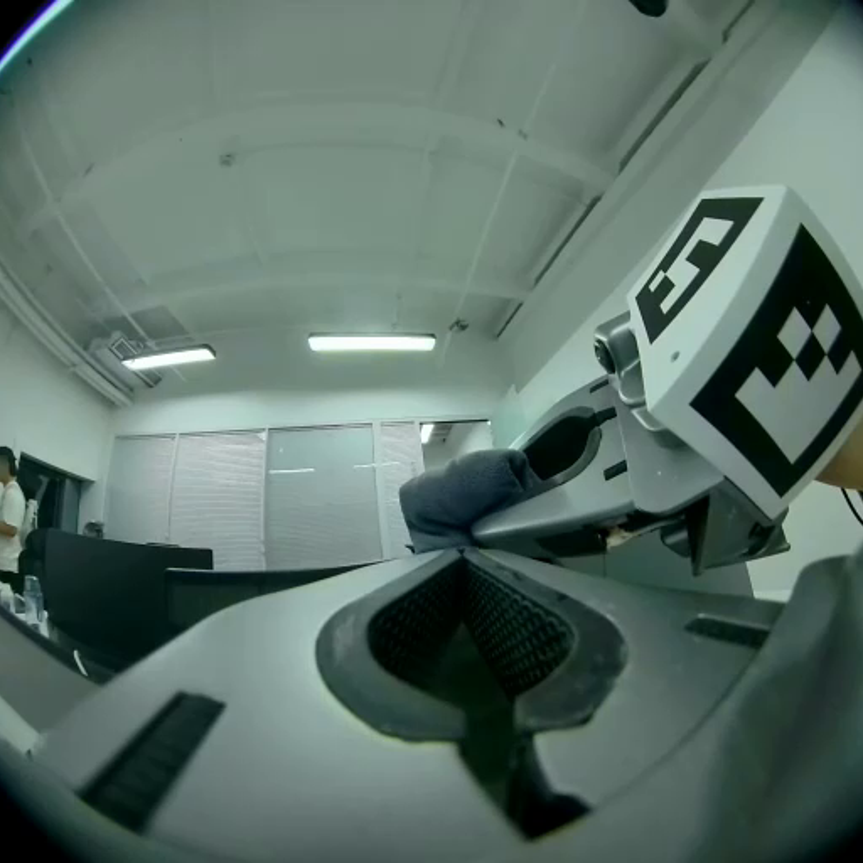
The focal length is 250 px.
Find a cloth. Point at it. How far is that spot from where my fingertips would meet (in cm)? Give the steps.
Where the fingertips would meet: at (473, 541), depth ≈ 11.0 cm
Cloth: at (471, 494), depth ≈ 13.5 cm
Forward = object depth - fingertip depth = 13.5 - 11.0 = 2.5 cm
Right of the fingertips ≈ 0.0 cm
Down from the fingertips ≈ -1.5 cm
Total distance = √(forward² + right² + down²) = √(2.5² + 0.0² + (-1.5)²) = 2.9 cm
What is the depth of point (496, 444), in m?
3.04
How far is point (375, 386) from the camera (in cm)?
289.7
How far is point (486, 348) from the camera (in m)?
3.56
